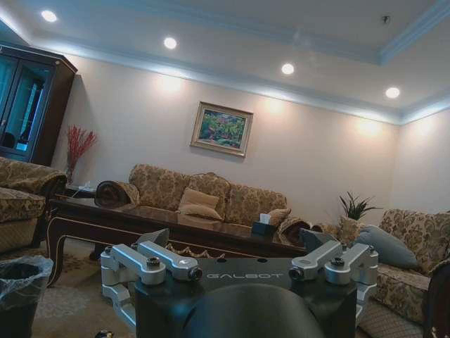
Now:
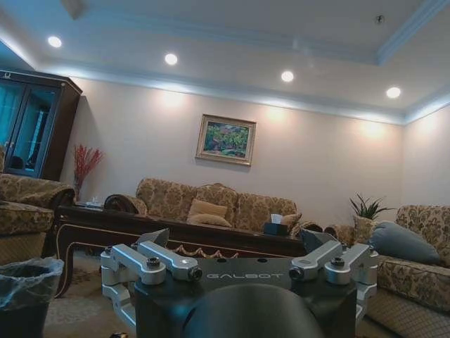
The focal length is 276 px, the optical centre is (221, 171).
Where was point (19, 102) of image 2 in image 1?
[11, 78]
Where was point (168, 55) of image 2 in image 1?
[167, 39]
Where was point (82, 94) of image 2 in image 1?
[77, 73]
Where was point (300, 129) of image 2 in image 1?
[297, 123]
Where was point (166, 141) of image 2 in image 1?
[162, 127]
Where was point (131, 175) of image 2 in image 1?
[124, 159]
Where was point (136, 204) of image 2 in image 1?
[129, 191]
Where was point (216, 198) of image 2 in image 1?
[208, 187]
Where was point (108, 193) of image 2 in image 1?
[101, 178]
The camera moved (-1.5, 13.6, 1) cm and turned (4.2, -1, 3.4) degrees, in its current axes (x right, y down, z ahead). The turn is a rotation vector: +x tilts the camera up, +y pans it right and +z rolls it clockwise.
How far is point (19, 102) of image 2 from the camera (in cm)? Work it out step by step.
Match in image 1: (11, 78)
Lens distortion: small
Without the rotation = (11, 78) rotated by (-4.2, 1, -3.4) degrees = (18, 113)
Disparity in y = 113 - 102 = 11 px
Pixels from centre = 113 - 171 = -58 px
Depth = (focal length × move down - pixels from centre × move ahead) / disparity = (276 × 13.6 - (-58) × 1) / 11 = (3753.6 - (-58)) / 11 = 3811.6 / 11 = 346.5 cm
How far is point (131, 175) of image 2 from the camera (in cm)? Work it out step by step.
Match in image 1: (124, 159)
Lens distortion: small
Without the rotation = (124, 159) rotated by (-4.2, 1, -3.4) degrees = (129, 185)
Disparity in y = 185 - 175 = 10 px
Pixels from centre = 185 - 171 = 14 px
Depth = (focal length × move down - pixels from centre × move ahead) / disparity = (276 × 13.6 - 14 × 1) / 10 = (3753.6 - 14) / 10 = 3739.6 / 10 = 374.0 cm
